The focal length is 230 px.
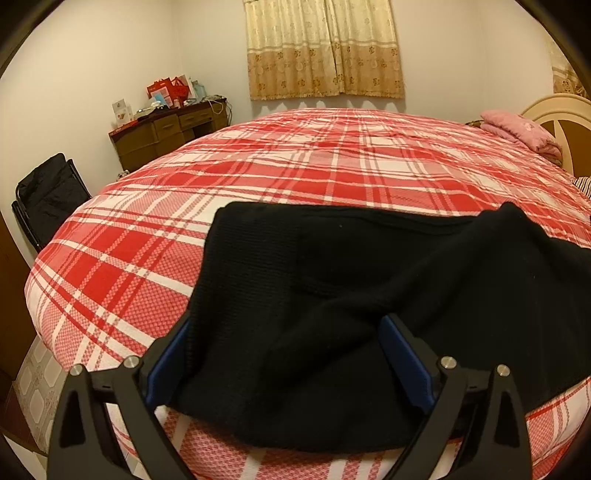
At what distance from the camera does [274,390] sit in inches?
3.12

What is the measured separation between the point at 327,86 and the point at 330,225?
222.8 cm

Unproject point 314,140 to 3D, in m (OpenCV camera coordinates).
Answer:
(0.050, -0.215, 0.398)

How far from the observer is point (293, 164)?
0.932ft

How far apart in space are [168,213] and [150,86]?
2.450m

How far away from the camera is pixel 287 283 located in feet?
0.373

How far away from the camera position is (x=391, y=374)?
8.2 centimetres

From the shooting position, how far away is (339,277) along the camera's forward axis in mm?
117

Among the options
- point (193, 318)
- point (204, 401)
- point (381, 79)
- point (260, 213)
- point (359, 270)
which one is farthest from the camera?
point (381, 79)

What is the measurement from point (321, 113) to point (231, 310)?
1.066 meters

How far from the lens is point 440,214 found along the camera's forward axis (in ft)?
0.574

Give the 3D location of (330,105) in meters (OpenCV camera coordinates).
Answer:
(0.422, -1.467, 1.893)

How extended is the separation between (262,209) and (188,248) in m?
0.063

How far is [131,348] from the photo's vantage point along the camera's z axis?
98mm

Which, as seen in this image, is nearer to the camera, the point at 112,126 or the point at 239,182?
the point at 239,182

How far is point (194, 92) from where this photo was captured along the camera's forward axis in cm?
186.7

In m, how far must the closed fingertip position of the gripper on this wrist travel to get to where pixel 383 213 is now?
0.086

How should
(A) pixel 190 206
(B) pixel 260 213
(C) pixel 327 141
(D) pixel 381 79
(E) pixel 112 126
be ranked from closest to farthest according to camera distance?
(B) pixel 260 213 → (A) pixel 190 206 → (C) pixel 327 141 → (E) pixel 112 126 → (D) pixel 381 79

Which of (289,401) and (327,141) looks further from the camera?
(327,141)

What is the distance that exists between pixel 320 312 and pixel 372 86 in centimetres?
232.8

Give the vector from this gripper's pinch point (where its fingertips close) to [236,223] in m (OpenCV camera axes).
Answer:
(-0.032, -0.052, 0.006)

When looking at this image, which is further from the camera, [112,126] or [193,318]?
[112,126]

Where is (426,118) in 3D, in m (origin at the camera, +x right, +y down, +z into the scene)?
(0.778, -0.753, 0.936)

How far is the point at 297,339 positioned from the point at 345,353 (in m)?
0.024

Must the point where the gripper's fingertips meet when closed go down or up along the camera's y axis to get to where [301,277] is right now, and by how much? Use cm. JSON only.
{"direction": "up", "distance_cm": 2.2}

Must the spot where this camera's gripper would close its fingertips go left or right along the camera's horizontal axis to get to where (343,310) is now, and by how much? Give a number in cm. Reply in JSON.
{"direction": "right", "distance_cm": 2.6}

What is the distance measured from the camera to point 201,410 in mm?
72
